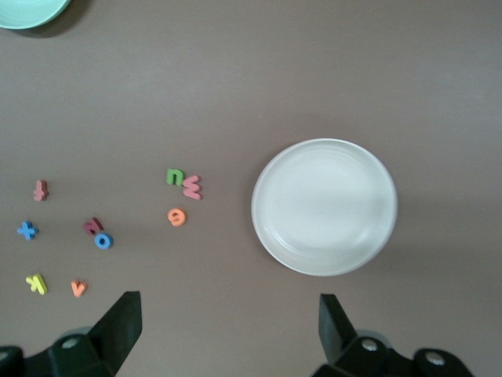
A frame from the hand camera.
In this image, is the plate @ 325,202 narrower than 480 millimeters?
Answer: Yes
